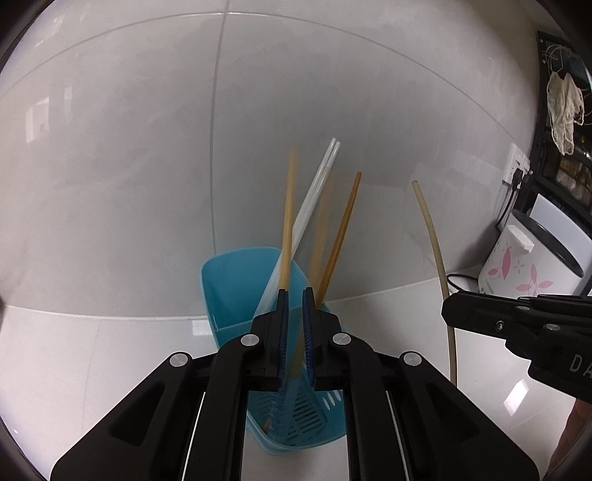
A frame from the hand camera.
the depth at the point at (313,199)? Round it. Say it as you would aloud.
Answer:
nineteen centimetres
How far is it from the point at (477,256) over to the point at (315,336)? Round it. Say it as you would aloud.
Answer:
fifty-seven centimetres
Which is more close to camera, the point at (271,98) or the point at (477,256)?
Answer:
the point at (271,98)
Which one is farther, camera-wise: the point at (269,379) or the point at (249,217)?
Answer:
the point at (249,217)
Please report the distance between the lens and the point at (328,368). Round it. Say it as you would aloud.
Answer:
seven centimetres
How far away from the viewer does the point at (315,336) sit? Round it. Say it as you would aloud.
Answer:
eight centimetres
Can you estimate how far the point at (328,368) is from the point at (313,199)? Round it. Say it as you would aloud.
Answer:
fifteen centimetres
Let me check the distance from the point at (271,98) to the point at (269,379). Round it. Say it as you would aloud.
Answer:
nineteen centimetres
